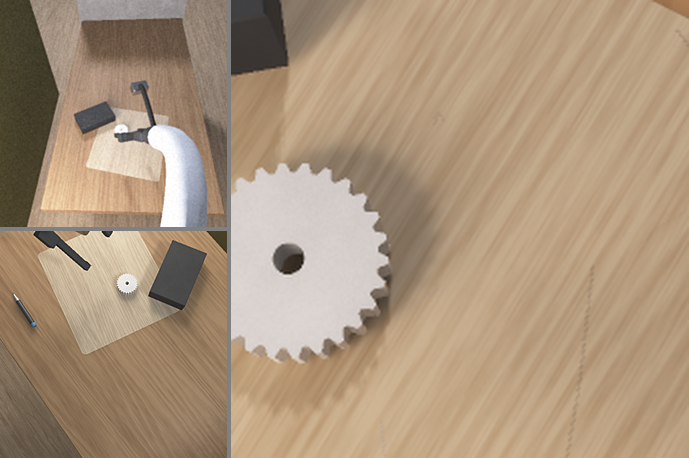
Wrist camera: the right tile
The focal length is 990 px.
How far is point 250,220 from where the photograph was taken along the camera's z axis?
9.57 inches

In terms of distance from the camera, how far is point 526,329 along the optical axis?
25.0cm

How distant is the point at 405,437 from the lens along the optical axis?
0.798 ft

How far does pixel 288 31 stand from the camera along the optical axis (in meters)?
0.269
